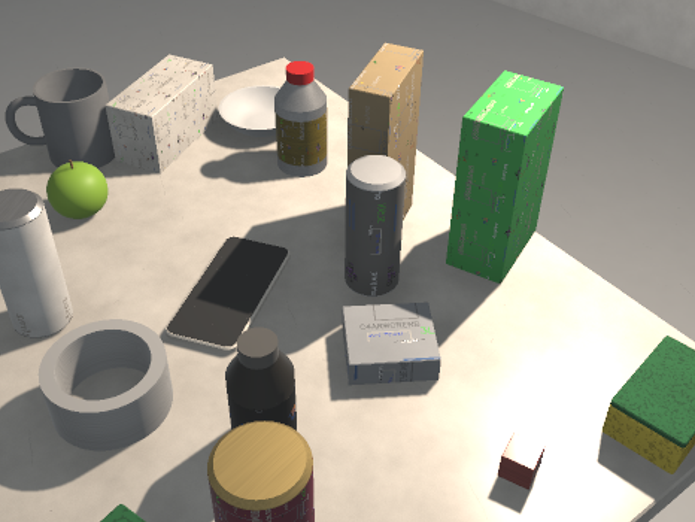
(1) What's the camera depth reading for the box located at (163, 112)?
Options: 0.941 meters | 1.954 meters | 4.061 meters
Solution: 0.941 meters
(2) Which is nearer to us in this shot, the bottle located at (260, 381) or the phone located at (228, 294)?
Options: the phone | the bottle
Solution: the bottle
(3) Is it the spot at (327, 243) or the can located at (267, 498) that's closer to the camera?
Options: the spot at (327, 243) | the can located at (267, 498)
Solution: the can located at (267, 498)
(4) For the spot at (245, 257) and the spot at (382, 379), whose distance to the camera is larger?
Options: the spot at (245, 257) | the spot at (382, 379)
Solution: the spot at (245, 257)
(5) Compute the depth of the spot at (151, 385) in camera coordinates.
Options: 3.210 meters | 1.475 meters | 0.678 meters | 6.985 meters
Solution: 0.678 meters
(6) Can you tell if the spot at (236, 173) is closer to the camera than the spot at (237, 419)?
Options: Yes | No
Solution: No
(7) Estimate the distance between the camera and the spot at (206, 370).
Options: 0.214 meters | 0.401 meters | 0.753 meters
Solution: 0.753 meters
